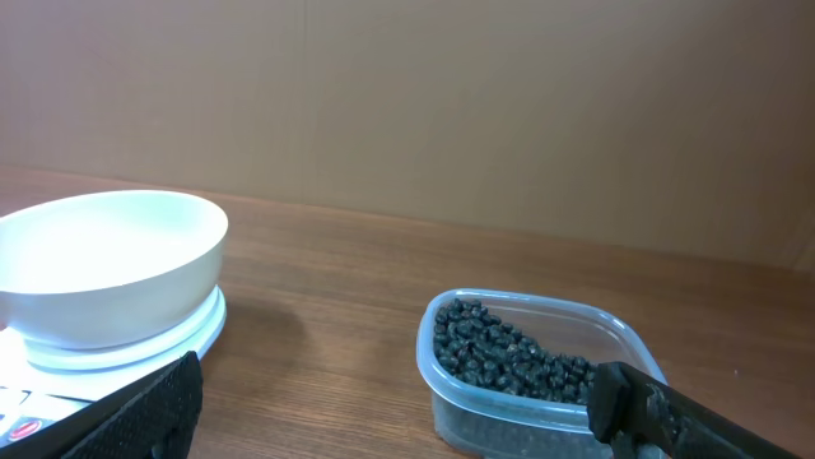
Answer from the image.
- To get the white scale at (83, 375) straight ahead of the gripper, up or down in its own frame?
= down
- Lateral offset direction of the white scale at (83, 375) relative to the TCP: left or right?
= left
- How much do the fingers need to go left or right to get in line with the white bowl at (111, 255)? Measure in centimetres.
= left: 26.4
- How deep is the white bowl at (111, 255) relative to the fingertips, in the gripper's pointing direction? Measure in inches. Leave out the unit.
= 9.9
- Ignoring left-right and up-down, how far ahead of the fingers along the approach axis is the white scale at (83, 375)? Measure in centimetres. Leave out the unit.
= 14.1
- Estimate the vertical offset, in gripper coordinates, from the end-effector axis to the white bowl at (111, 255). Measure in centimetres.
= down: 10.3
